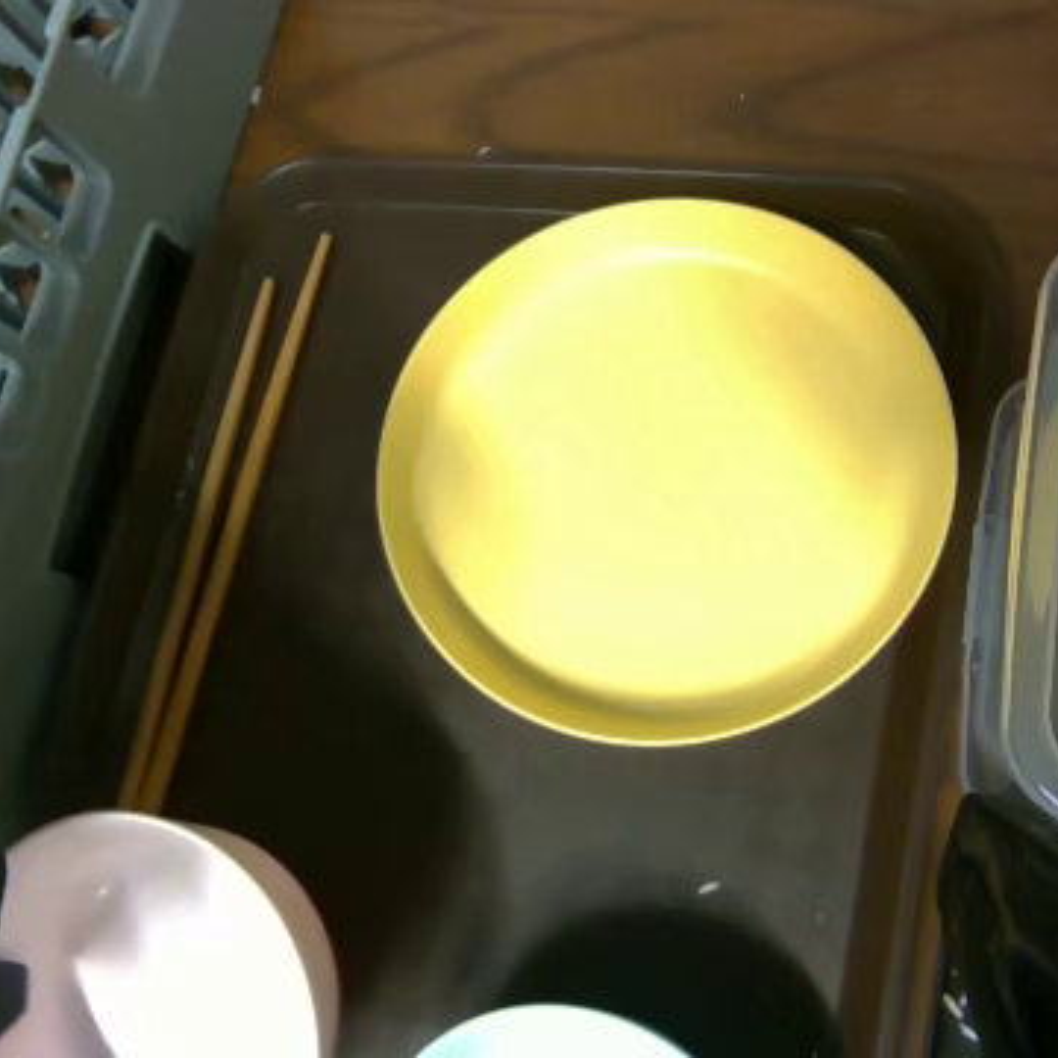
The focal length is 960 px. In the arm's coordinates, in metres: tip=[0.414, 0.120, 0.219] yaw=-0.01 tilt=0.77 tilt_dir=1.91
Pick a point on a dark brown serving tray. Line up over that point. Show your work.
Dark brown serving tray: pixel (674, 883)
Spot straight below the gripper: (682, 825)
Offset right in the image ≈ -0.004 m
Offset up in the image ≈ -0.017 m
Image right, in the arm's axes = (cos(yaw), sin(yaw)) = (cos(-0.01), sin(-0.01)) = (1.000, -0.010)
Image up, in the arm's axes = (-sin(yaw), cos(yaw)) = (0.010, 1.000)
Move = offset right × image right + offset up × image up = -0.004 × (1.000, -0.010) + (-0.017) × (0.010, 1.000) = (-0.004, -0.017) m
Target = tip + move = (0.414, 0.120) + (-0.004, -0.017) = (0.410, 0.103) m
Length of the move = √((-0.004)² + (-0.017)²) = 0.017 m
Lined up already (within 0.02 m)? 0.017 < 0.02, so yes
